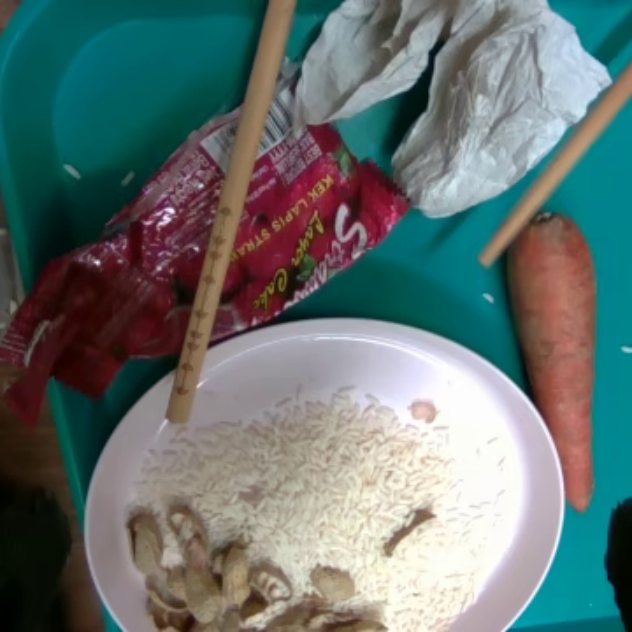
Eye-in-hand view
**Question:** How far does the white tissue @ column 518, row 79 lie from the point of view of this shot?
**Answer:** 136 mm

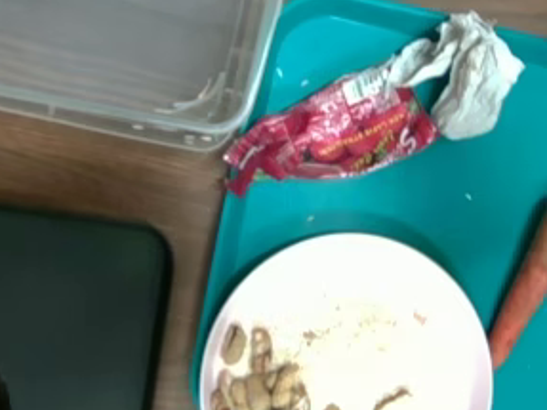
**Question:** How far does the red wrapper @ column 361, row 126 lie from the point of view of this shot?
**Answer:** 397 mm

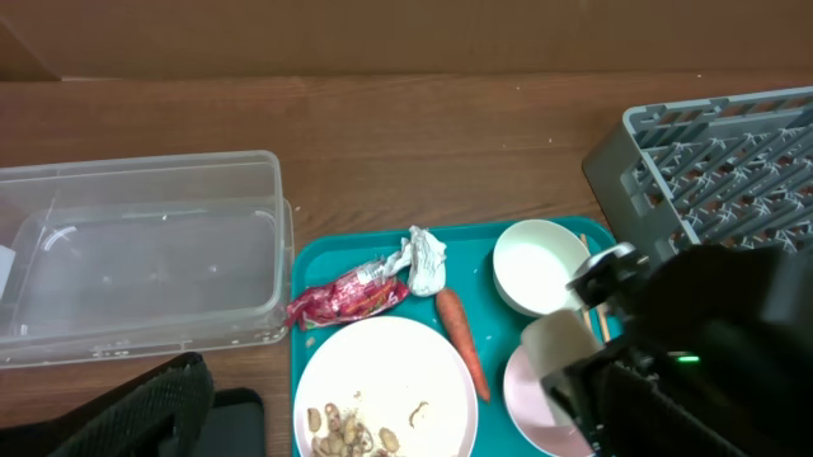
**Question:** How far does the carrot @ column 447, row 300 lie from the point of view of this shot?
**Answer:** 470 mm

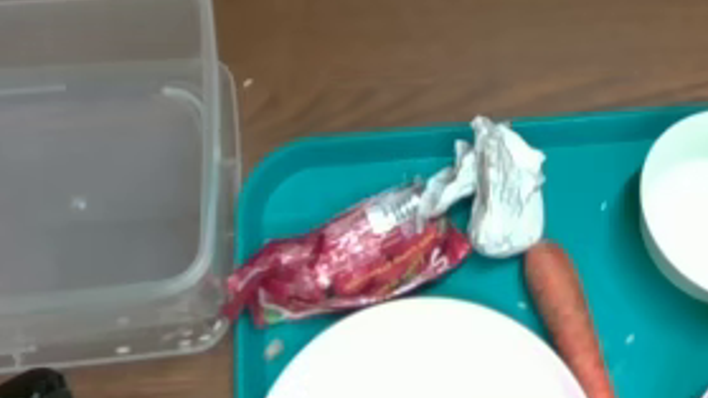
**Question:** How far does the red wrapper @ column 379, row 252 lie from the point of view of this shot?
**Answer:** 472 mm

